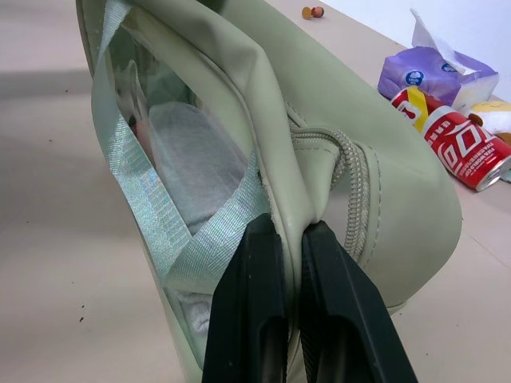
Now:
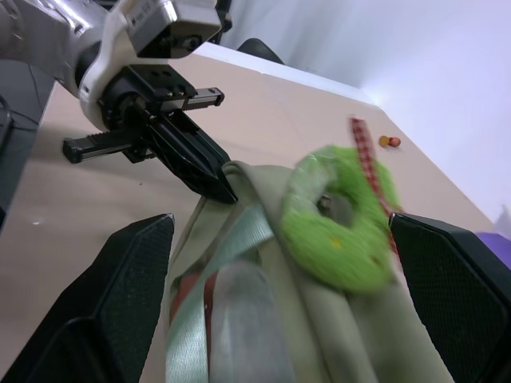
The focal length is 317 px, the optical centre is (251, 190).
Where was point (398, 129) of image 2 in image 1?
[321, 1]
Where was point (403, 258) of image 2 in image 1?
on the gripper
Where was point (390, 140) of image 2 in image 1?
[313, 10]
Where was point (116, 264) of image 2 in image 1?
on the gripper
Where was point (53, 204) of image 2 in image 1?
out of view
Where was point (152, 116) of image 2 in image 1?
out of view
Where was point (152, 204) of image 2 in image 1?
[80, 102]
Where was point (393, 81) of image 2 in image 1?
out of view
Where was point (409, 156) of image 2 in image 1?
[335, 21]
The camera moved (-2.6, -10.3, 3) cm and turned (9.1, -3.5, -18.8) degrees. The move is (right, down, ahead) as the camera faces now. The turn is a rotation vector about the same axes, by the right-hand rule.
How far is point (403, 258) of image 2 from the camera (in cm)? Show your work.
Match in image 1: it moves with the camera, so can't triangulate
Depth ≈ 9.6 cm
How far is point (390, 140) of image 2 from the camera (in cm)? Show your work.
Match in image 1: (313, 10)
Lens distortion: small
Without the rotation = (313, 10) rotated by (-9.1, 3.5, 18.8) degrees = (373, 98)
Shift in y = 98 - 140 = -42 px
Pixels from centre = 98 - 190 = -92 px
Depth = (focal length * move down - pixels from centre * move ahead) / shift = (317 * (-10.3) - (-92) * 3) / (-42) = (-3265.1 - (-276)) / (-42) = -2989.1 / (-42) = 71.2 cm
